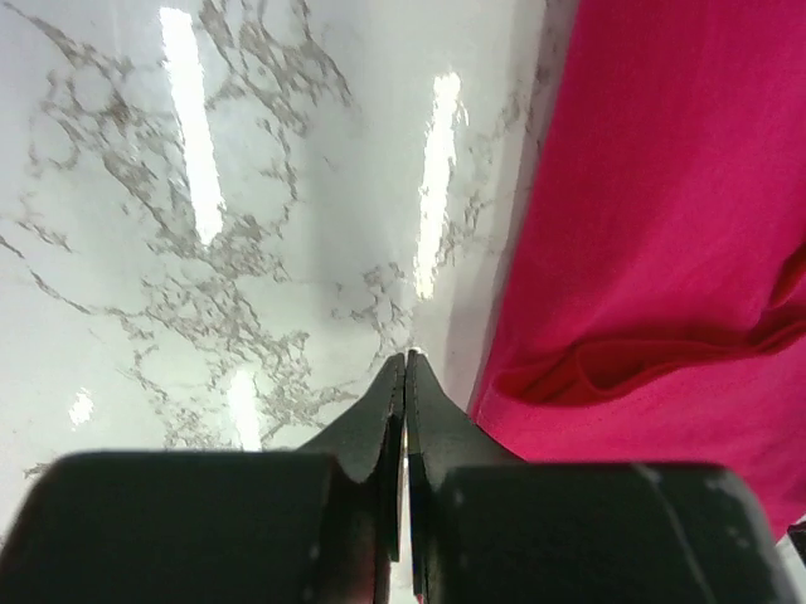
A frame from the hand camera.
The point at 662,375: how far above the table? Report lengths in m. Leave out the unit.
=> 0.022
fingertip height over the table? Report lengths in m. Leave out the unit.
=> 0.017
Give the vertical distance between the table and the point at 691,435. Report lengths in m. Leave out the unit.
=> 0.017
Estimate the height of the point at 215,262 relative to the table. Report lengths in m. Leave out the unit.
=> 0.000
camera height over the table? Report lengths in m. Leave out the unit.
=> 0.122
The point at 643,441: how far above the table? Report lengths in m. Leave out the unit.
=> 0.017
